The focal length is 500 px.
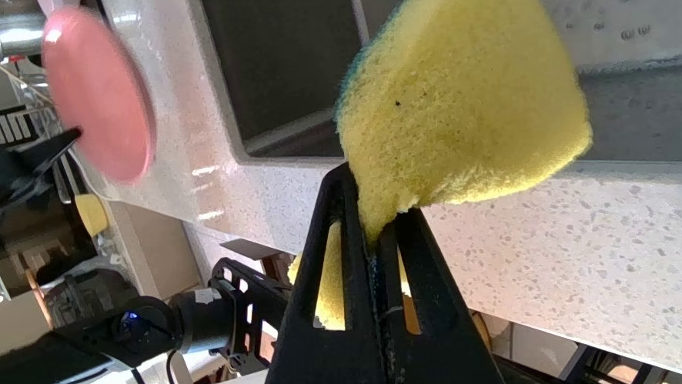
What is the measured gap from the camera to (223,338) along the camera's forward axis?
27.41 inches

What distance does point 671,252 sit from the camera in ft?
0.752

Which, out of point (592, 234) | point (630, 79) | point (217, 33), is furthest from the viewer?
point (217, 33)

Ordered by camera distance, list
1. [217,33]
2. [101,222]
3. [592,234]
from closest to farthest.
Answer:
[592,234]
[217,33]
[101,222]

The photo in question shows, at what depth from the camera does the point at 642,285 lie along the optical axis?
0.803ft

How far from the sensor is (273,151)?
1.796 ft

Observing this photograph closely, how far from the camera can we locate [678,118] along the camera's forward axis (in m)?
0.281

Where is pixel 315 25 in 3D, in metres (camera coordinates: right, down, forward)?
(-0.032, -0.205, 0.613)

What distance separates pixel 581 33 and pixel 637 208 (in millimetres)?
257

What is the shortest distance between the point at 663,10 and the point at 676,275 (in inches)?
10.02

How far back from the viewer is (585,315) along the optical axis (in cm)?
27.5

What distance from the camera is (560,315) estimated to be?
0.944 ft

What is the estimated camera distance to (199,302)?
686 mm

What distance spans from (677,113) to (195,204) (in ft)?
1.948

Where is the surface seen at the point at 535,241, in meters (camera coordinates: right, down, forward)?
(0.109, 0.028, 0.284)

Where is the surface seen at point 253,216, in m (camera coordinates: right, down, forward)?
(-0.102, 0.029, 0.569)

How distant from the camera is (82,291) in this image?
133.1 centimetres

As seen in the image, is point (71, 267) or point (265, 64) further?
point (71, 267)

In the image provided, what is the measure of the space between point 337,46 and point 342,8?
4.7 cm

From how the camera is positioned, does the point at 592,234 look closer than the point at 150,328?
Yes

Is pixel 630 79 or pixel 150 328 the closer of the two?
pixel 630 79

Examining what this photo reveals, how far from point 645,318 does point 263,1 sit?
491mm

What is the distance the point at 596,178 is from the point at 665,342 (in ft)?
0.285
